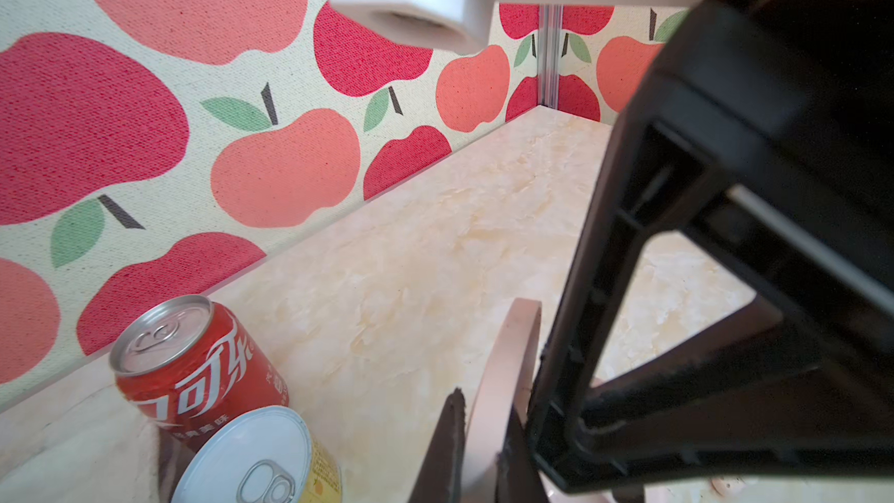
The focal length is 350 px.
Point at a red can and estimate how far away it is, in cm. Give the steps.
Position in the image: (195, 374)
Opposite edges: (146, 312), (228, 420)
Size in the image = √((228 - 146)² + (420 - 312)²) = 136 px
Real size ≈ 8.4 cm
Distance = focal length · real size / size in the image = 350 · 8.4 / 136 = 21.6 cm
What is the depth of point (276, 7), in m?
0.389
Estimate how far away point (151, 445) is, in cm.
22.3
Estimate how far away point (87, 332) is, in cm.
36.2
